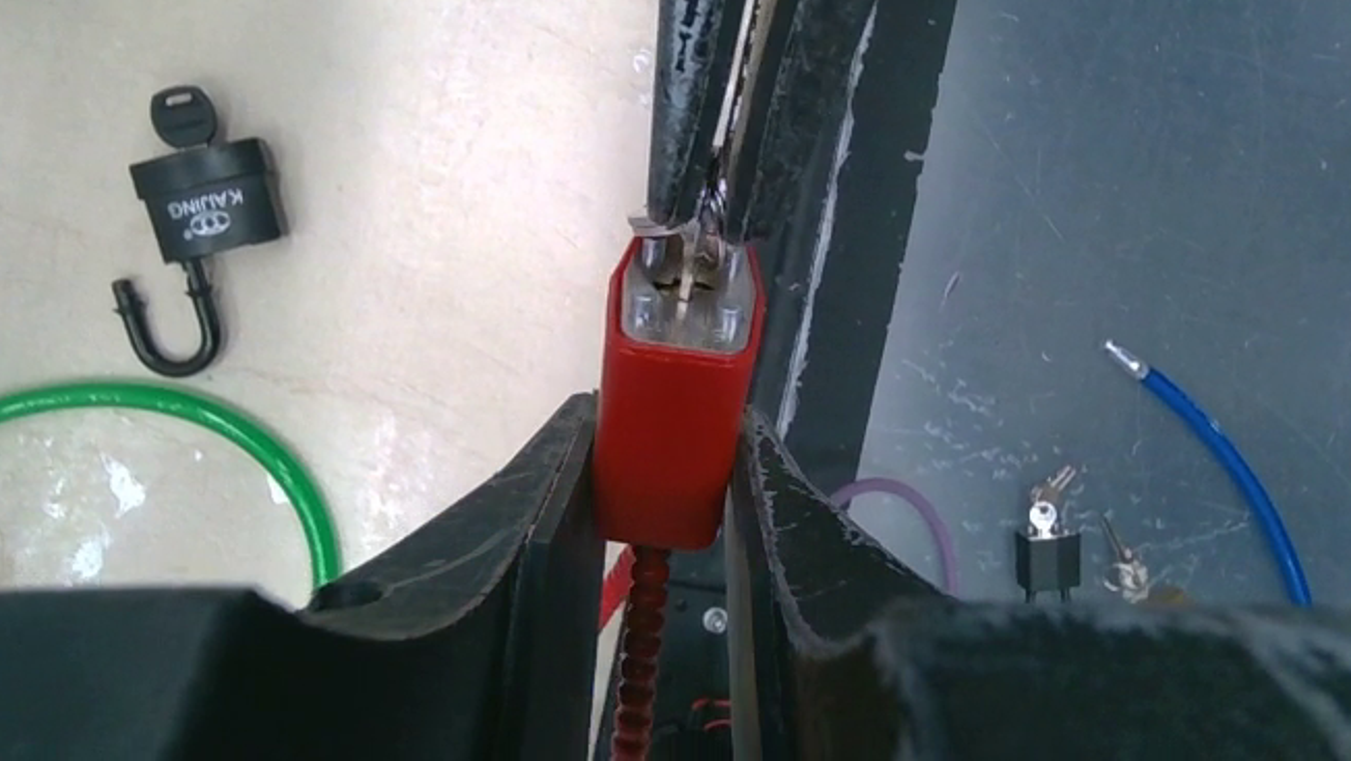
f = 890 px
the red lock at pixel (680, 336) end-to-end length ... 1.5 in
closer one (the black padlock at pixel (206, 189), the red lock at pixel (680, 336)) ... the red lock
width across the red lock at pixel (680, 336) ... 0.7 in
